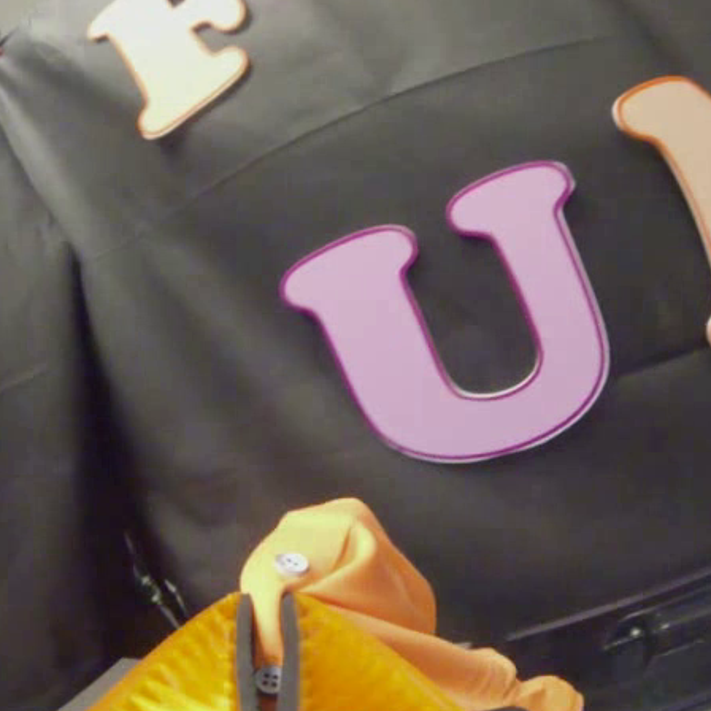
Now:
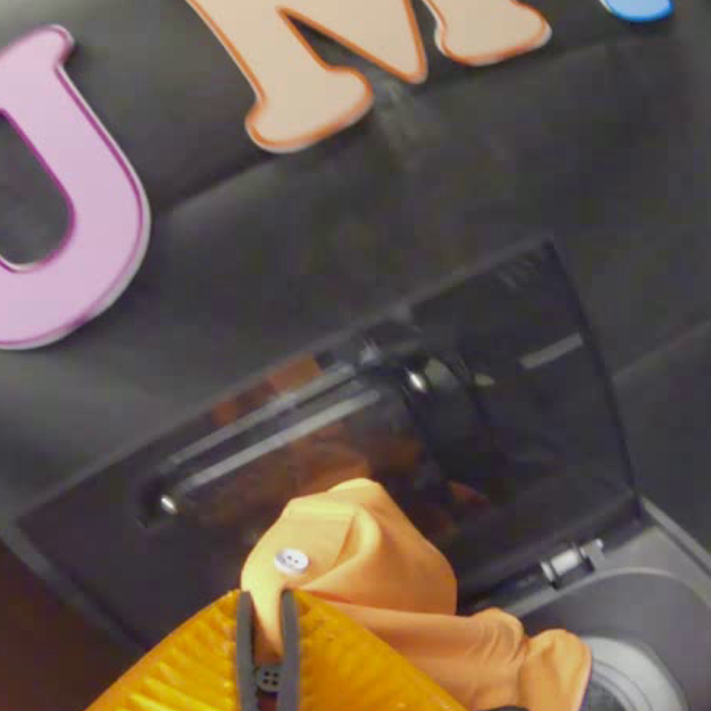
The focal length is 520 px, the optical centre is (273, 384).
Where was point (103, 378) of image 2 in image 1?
[511, 503]
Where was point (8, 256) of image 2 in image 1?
[455, 377]
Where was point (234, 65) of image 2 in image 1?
[707, 261]
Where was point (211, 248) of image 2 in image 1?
[632, 410]
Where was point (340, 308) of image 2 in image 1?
[708, 478]
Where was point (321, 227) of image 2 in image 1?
out of view
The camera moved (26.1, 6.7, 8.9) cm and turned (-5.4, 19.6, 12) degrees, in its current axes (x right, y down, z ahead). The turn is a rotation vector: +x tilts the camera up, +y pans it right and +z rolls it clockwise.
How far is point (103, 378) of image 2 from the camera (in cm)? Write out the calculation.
Match in image 1: (511, 503)
Lens distortion: too large to triangulate
Depth by eye: about 50.0 cm
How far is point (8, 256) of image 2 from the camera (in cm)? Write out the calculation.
Match in image 1: (455, 377)
Lens distortion: too large to triangulate
Depth by eye: about 44.9 cm
